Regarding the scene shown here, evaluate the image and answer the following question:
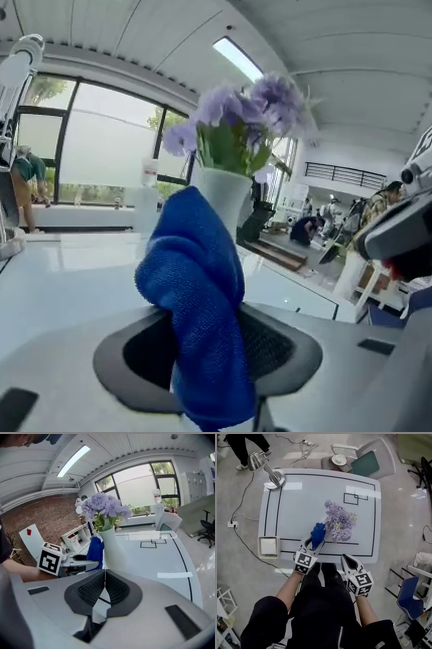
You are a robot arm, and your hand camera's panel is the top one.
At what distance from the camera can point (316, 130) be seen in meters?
2.685

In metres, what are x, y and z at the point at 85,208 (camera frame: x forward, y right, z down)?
(1.994, -2.101, -0.151)

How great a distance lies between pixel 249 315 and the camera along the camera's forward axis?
7.9cm

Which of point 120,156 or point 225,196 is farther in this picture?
point 120,156

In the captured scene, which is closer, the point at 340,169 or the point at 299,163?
the point at 340,169

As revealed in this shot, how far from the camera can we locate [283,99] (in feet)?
0.356

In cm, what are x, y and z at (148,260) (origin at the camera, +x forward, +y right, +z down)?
(9.1, -4.4, 2.9)

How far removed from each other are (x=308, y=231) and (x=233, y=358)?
410.2cm

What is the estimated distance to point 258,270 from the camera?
1.383ft

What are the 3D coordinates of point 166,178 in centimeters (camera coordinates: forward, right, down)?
(311.6, -104.3, -80.8)

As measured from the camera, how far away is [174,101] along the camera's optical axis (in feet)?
8.494

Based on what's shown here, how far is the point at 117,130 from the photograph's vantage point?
7.392 feet

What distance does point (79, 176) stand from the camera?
1995 millimetres

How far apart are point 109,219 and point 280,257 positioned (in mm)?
3175

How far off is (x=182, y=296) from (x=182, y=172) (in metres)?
3.462

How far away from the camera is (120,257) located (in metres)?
0.314

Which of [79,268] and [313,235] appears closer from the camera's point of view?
[79,268]

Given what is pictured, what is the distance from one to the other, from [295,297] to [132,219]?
2.817m

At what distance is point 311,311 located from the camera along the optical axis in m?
0.257

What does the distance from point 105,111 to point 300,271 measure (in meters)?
4.335

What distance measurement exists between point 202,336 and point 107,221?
284.1 cm

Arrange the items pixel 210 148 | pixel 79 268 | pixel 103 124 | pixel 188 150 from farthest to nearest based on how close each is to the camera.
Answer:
pixel 103 124 → pixel 79 268 → pixel 188 150 → pixel 210 148

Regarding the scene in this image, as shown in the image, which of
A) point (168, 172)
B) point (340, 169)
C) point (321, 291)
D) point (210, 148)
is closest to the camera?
point (210, 148)
